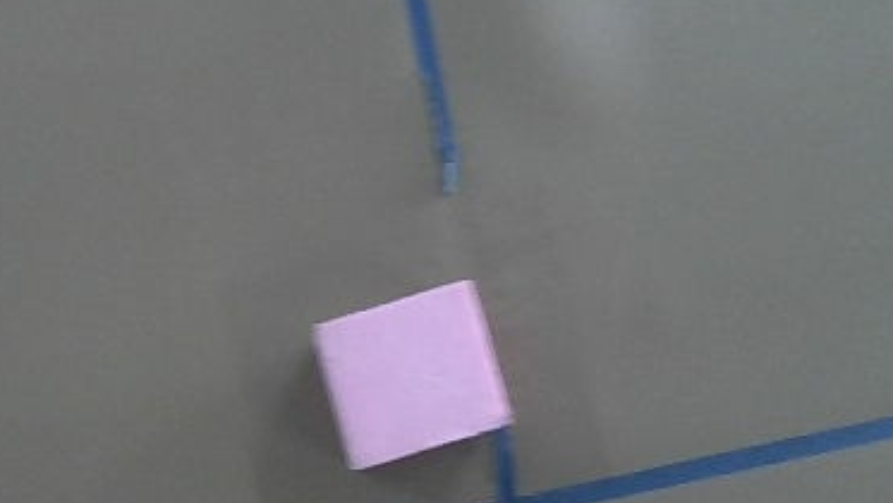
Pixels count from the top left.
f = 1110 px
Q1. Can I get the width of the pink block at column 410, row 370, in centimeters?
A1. 6.5 cm

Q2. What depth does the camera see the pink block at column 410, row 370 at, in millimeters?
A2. 432 mm

